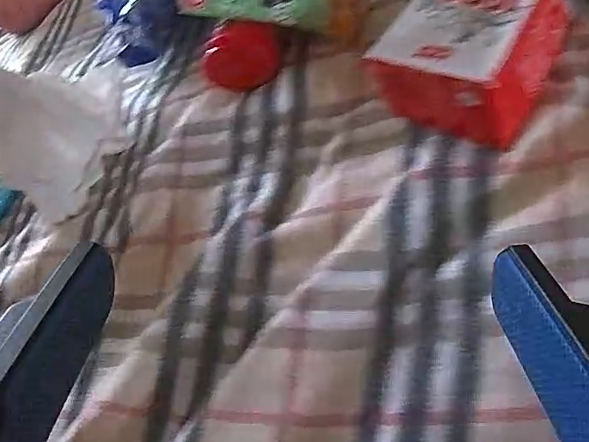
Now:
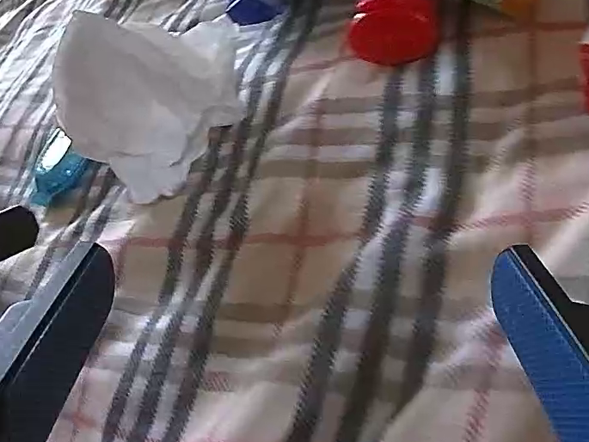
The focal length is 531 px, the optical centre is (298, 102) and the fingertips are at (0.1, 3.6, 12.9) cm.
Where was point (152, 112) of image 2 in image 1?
[56, 147]
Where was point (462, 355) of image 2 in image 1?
[279, 320]
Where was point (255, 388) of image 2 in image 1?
[129, 358]
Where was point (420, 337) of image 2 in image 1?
[253, 309]
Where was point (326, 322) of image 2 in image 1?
[179, 301]
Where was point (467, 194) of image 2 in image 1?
[296, 192]
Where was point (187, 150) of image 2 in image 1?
[85, 176]
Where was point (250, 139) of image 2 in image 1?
[135, 162]
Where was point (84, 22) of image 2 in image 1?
out of view
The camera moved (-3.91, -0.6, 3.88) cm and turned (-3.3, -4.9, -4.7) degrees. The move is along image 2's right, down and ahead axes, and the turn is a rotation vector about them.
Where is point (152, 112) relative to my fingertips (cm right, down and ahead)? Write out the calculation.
Match in image 1: (56, 147)
Lens distortion: too large to triangulate
Estimated depth ≈ 20.8 cm
Right of the camera ≈ -5.9 cm
Down from the camera ≈ 0.4 cm
Offset = (right, down, depth) - fingertips = (-5.9, 0.4, 20.8) - (0.1, 3.6, 12.9) = (-6.0, -3.2, 7.9) cm
Would closing now pinch that exact spot? no
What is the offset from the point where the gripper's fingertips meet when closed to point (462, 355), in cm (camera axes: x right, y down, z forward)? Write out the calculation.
Match in image 1: (279, 320)
Lens distortion: too large to triangulate
Estimated depth ≈ 11.9 cm
Right of the camera ≈ 4.2 cm
Down from the camera ≈ 6.4 cm
Offset = (right, down, depth) - fingertips = (4.2, 6.4, 11.9) - (0.1, 3.6, 12.9) = (4.1, 2.8, -1.0) cm
Would closing now pinch that exact spot? no
